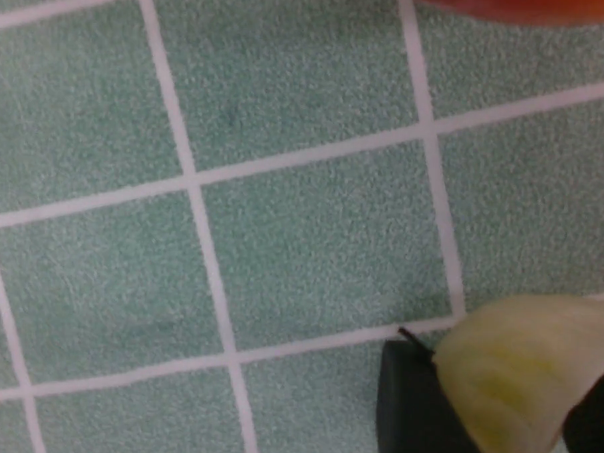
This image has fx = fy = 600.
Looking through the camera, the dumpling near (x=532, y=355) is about 11cm away.
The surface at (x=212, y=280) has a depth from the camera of 12cm.
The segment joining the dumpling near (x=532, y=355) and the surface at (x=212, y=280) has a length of 6cm.
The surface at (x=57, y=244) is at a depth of 12cm.
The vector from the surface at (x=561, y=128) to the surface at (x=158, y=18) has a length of 8cm.
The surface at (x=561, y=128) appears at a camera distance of 11cm.
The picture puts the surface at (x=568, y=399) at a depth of 11cm.
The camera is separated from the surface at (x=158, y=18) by 11cm.
